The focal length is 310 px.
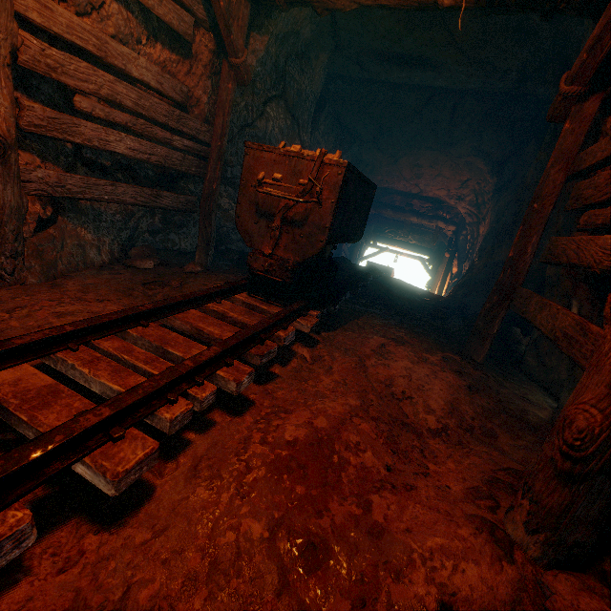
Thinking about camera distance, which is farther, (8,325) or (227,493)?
(8,325)

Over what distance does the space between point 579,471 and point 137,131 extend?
4650 mm

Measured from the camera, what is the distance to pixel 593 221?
7.30 ft

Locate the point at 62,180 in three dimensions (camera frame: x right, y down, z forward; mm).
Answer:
(-2397, -1229, 3014)

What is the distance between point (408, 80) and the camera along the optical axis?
22.3 feet

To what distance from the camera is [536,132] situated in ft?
23.0

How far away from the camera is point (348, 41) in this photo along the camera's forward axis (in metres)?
6.20

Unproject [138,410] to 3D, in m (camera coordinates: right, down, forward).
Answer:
(-0.75, 0.48, 1.38)

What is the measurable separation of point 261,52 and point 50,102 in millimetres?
3346

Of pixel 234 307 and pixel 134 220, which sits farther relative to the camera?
pixel 134 220

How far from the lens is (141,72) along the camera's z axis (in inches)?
132

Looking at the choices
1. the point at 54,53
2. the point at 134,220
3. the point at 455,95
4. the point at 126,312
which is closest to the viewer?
the point at 126,312

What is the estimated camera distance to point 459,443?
7.21 feet

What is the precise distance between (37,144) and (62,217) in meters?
0.69

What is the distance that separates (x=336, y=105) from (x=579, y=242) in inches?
316

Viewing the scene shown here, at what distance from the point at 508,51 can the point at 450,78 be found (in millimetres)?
1391

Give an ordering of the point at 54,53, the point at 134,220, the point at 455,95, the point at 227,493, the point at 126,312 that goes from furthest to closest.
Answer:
the point at 455,95 → the point at 134,220 → the point at 54,53 → the point at 126,312 → the point at 227,493

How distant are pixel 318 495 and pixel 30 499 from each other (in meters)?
1.16

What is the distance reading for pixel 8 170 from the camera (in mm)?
2375

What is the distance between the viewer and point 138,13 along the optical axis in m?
3.34

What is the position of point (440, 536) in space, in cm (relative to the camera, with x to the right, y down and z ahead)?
(58, 99, 131)

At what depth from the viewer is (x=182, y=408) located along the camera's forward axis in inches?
58.3

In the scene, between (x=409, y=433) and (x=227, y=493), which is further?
(x=409, y=433)
